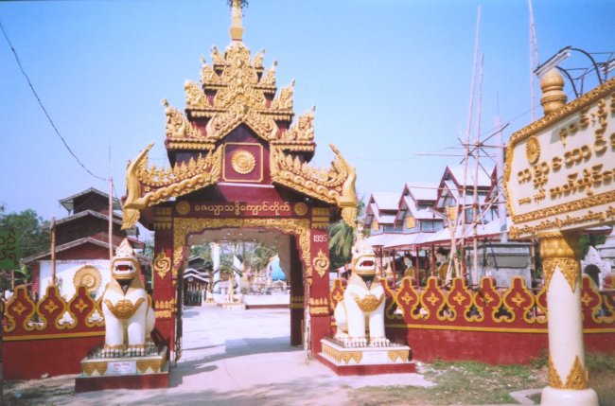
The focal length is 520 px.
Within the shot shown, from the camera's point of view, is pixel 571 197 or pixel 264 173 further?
pixel 264 173

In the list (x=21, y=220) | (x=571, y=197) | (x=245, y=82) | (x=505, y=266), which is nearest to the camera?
(x=571, y=197)

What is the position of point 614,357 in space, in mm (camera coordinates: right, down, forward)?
(5815, 2921, 9797)

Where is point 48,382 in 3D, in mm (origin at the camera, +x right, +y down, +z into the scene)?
(-4999, 3473, 9992)

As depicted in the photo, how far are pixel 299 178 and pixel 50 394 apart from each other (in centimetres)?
624

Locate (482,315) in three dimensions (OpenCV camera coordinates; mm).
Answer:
(3702, 2388, 10969)

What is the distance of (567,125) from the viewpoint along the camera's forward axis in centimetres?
514

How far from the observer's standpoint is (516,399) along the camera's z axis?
7.75m

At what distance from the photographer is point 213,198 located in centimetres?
1161

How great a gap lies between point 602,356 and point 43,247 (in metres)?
49.3

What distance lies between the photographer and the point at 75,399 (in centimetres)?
845

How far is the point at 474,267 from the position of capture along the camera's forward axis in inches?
707

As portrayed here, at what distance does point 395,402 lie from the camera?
793 centimetres

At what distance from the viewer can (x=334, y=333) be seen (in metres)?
12.0

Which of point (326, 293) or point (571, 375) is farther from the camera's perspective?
point (326, 293)

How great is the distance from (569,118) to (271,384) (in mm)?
6870

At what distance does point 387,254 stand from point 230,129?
80.7 ft

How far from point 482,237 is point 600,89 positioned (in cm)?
1658

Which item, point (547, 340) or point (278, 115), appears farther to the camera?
point (278, 115)

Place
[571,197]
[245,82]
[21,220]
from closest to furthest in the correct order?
[571,197], [245,82], [21,220]

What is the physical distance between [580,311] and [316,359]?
7.17 metres

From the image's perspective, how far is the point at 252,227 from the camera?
11852 mm

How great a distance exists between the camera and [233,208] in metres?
11.7
